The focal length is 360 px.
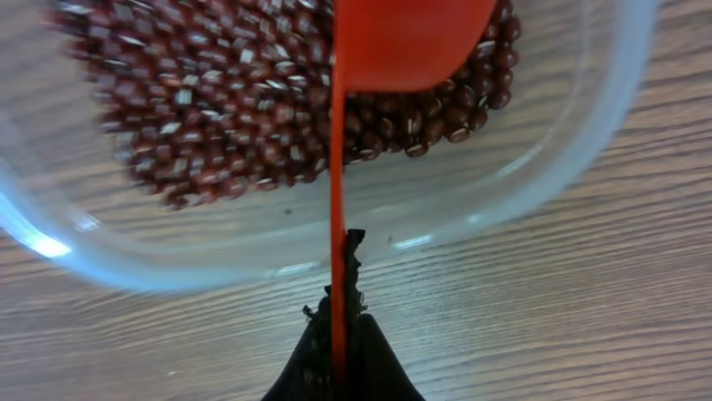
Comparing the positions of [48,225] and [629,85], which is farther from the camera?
[48,225]

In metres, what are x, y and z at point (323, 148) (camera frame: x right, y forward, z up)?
(-0.010, 0.121, 0.017)

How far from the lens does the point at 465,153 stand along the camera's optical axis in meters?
0.162

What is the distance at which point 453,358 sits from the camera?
0.223 metres

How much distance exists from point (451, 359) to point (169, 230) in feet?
0.589

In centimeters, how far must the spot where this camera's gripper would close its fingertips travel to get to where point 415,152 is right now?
5.8

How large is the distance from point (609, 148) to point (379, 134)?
114 millimetres

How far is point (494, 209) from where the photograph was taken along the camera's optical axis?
0.574 feet

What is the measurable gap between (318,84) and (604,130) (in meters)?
0.128

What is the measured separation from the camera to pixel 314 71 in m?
0.114

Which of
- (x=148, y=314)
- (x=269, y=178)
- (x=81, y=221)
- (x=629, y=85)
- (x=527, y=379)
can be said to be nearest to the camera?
(x=269, y=178)

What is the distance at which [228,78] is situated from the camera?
0.116m

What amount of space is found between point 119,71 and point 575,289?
9.15 inches

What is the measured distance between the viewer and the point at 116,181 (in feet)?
0.555

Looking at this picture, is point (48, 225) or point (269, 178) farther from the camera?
point (48, 225)

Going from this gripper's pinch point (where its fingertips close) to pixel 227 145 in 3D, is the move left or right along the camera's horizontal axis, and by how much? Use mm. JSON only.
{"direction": "left", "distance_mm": 42}

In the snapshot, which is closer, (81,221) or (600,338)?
(81,221)

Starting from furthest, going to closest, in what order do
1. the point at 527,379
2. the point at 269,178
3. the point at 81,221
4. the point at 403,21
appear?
the point at 527,379 → the point at 81,221 → the point at 269,178 → the point at 403,21

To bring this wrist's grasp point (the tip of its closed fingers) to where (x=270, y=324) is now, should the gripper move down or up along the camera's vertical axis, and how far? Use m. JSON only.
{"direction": "down", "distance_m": 0.039}

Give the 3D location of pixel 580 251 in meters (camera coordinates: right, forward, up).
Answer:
(0.118, 0.186, -0.027)

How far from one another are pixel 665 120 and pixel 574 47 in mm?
56

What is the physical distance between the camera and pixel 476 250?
0.609 ft

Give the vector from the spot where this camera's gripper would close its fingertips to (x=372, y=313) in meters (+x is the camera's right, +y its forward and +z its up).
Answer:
(0.011, 0.111, -0.030)

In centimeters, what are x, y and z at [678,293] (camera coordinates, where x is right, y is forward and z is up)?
(18.0, 19.8, -5.2)

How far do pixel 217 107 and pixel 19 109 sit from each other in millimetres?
105

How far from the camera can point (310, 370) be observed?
6.2cm

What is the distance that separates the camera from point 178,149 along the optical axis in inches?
4.73
